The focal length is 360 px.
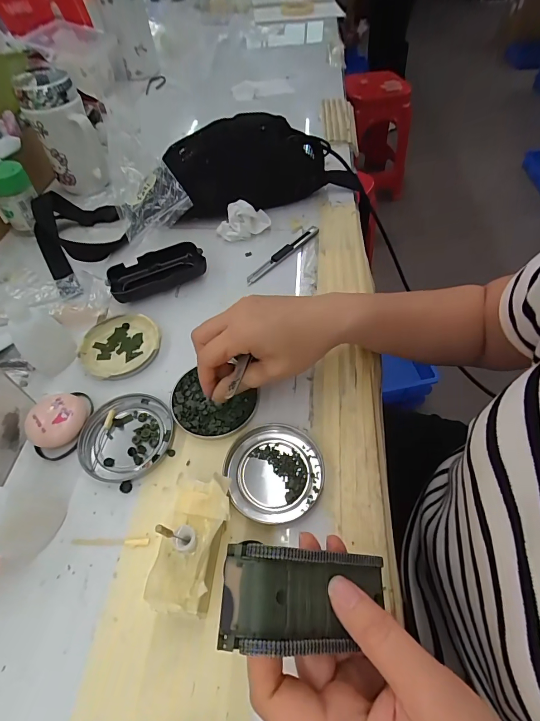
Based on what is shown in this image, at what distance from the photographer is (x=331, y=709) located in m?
0.160

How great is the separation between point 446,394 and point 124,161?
25.36 inches

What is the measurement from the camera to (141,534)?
0.268m

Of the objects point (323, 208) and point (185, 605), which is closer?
point (185, 605)

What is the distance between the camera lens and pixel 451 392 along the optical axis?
0.649 metres

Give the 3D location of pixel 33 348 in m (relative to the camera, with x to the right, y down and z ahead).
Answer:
(-0.221, -0.011, 0.331)

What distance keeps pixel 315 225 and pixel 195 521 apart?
39.3cm

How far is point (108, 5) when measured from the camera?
0.749 m

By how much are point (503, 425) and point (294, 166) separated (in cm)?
41.8

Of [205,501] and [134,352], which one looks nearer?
[205,501]

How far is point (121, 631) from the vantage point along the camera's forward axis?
0.775 feet

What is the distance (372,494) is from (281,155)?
0.432 m

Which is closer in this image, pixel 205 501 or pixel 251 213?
pixel 205 501

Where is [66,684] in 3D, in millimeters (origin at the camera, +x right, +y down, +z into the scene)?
(-128, 203, 223)

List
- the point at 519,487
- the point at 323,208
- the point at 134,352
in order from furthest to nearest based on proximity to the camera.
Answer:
the point at 323,208 > the point at 134,352 > the point at 519,487

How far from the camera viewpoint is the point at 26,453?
310mm

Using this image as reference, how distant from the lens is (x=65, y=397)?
316 millimetres

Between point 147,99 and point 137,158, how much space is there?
0.515m

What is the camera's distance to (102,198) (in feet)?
1.766

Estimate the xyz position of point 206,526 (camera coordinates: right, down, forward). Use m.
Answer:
(-0.043, 0.112, 0.241)

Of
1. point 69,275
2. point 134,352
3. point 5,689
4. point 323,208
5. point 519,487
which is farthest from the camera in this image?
point 323,208

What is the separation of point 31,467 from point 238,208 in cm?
36.3

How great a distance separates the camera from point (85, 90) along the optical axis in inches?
29.17
